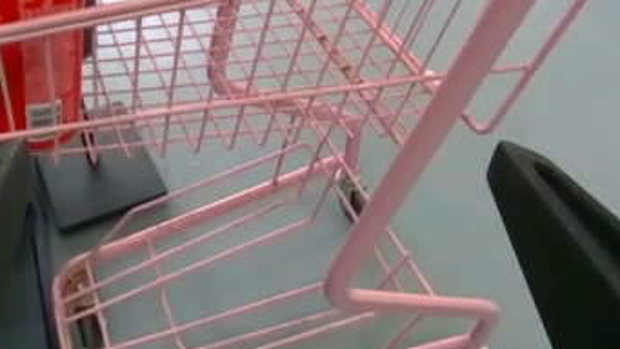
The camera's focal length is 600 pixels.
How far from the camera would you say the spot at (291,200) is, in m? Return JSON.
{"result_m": 1.17}
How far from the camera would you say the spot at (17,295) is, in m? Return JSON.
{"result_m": 0.83}
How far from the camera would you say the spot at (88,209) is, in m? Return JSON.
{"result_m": 1.08}
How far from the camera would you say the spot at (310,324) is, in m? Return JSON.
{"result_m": 1.03}
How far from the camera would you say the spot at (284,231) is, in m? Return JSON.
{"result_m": 1.12}
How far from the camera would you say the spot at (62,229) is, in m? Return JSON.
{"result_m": 1.05}
